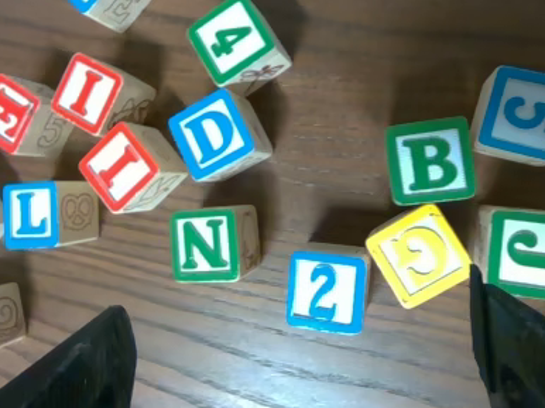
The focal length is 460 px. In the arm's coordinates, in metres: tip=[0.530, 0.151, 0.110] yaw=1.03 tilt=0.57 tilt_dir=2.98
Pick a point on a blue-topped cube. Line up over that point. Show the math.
Blue-topped cube: at (530, 100)
Where the gripper would land: (339, 278)
Gap right in the image ≈ 0.069 m
Gap up in the image ≈ 0.065 m
Image right, in the arm's axes = (cos(yaw), sin(yaw)) = (cos(1.03), sin(1.03)) = (0.515, 0.857)
Image up, in the arm's axes = (-sin(yaw), cos(yaw)) = (-0.857, 0.515)
Move = gap right × image right + gap up × image up = 0.069 × (0.515, 0.857) + 0.065 × (-0.857, 0.515) = (-0.020, 0.093) m
Goal = tip + move = (0.530, 0.151) + (-0.020, 0.093) = (0.510, 0.244) m
Distance to move = √((-0.020)² + 0.093²) = 0.095 m
Lined up before the move (within 0.02 m)? 0.095 ≥ 0.02, so no
